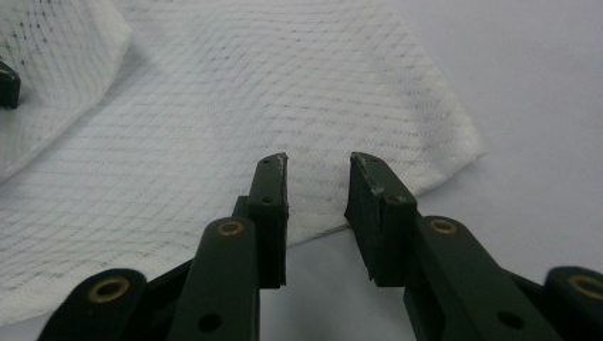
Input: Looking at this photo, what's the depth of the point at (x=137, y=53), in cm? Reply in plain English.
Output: The distance between the lens and the point at (x=137, y=53) is 15.8 centimetres.
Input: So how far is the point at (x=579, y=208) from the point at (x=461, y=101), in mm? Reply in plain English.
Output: Measured point to point, the point at (x=579, y=208) and the point at (x=461, y=101) are 56 millimetres apart.
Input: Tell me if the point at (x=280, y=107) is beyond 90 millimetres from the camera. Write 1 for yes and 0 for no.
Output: 1
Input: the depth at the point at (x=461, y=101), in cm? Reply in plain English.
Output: In this image, the depth of the point at (x=461, y=101) is roughly 12.7 centimetres.
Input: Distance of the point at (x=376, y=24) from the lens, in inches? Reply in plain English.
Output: The depth of the point at (x=376, y=24) is 5.7 inches.
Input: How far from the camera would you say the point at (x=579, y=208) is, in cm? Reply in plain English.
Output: The point at (x=579, y=208) has a depth from the camera of 10.8 centimetres.
